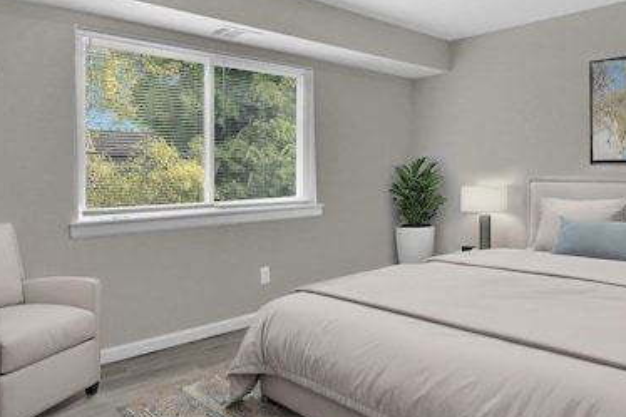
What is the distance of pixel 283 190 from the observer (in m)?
4.61

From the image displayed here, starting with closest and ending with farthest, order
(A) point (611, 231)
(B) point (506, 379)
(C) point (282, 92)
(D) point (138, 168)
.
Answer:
(B) point (506, 379) → (A) point (611, 231) → (D) point (138, 168) → (C) point (282, 92)

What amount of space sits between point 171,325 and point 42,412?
109 centimetres

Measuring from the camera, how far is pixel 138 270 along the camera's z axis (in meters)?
3.75

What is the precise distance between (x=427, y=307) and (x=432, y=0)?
264cm

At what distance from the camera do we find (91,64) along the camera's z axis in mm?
3565

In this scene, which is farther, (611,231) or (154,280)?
(154,280)

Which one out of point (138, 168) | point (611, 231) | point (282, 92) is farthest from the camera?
point (282, 92)

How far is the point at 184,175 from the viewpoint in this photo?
3.98 m

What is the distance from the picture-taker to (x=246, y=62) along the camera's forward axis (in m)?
4.24

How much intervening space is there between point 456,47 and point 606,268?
9.65 feet

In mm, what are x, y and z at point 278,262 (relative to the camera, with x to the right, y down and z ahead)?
(-263, 440, 4487)

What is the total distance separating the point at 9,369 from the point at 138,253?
1.23 meters

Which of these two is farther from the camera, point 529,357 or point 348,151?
point 348,151

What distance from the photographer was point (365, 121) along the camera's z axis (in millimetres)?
5026

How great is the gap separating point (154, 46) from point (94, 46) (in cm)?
38

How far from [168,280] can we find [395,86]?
2914mm

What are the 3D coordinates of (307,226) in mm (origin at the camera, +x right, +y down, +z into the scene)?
(-30, 155, 4664)

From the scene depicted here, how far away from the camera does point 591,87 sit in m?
3.96

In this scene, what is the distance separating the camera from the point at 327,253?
4.82 m

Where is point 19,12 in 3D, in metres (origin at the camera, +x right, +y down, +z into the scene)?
(-1.67, -1.14, 3.24)

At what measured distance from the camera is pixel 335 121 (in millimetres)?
4791
